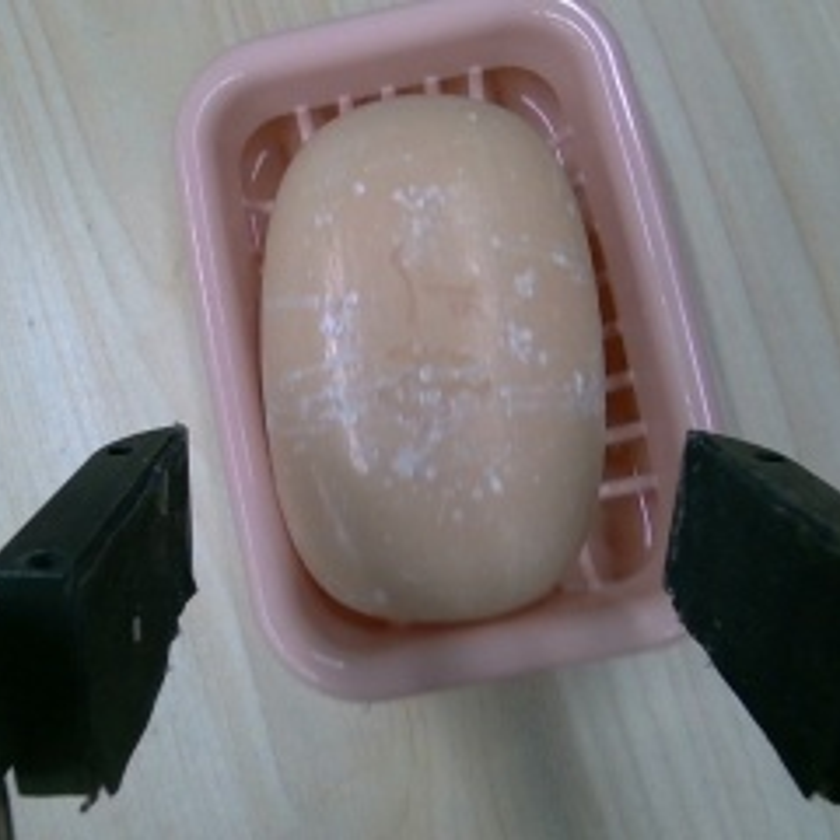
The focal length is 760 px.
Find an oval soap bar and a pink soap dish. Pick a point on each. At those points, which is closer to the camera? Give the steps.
Oval soap bar: pixel (432, 348), depth ≈ 12.1 cm
Pink soap dish: pixel (523, 54), depth ≈ 14.3 cm
Depths: 12.1 < 14.3
Answer: oval soap bar
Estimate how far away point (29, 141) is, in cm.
17.9
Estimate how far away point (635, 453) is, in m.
0.143
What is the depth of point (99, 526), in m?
0.073
